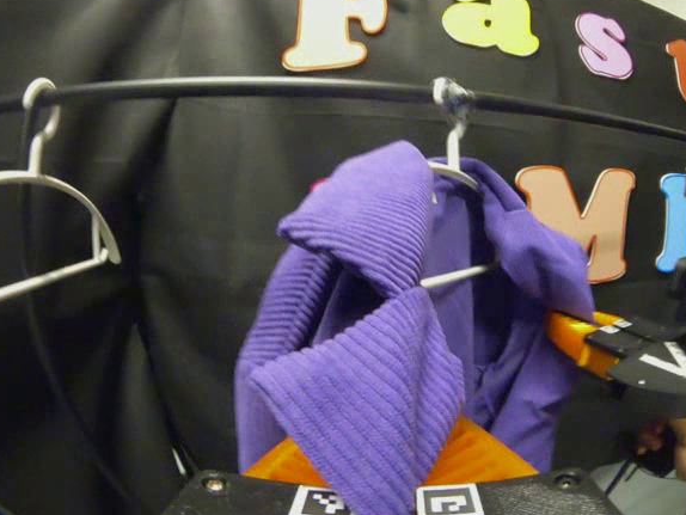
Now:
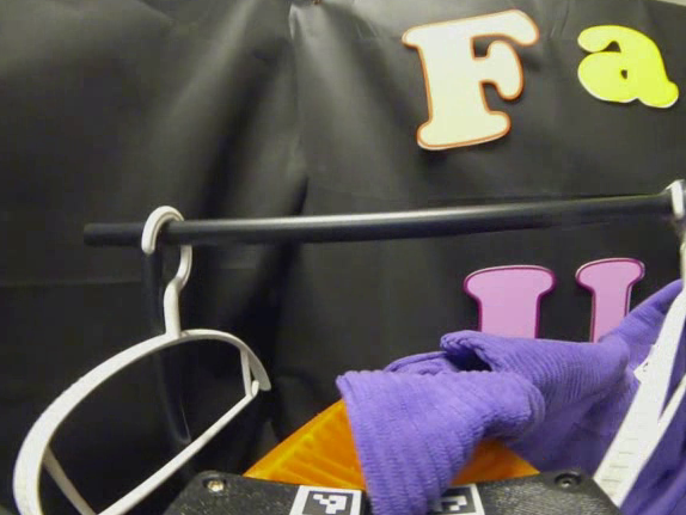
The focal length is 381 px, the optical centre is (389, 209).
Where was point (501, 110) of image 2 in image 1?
[361, 42]
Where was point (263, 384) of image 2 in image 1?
[112, 254]
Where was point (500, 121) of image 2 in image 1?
[358, 50]
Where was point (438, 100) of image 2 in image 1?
[305, 30]
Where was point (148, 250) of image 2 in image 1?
[27, 107]
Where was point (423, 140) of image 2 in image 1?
[287, 62]
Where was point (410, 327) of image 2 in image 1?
[255, 229]
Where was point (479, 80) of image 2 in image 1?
[347, 15]
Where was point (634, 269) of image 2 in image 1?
hidden
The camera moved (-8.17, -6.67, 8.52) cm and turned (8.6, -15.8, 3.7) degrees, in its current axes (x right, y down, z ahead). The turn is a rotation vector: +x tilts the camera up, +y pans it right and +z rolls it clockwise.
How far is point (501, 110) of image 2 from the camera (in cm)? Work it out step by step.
Same point in image 1: (361, 42)
Lens distortion: too large to triangulate
Depth by eye ≈ 64.4 cm
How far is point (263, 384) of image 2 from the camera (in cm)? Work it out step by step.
Same point in image 1: (112, 254)
Lens distortion: too large to triangulate
Depth by eye ≈ 34.8 cm
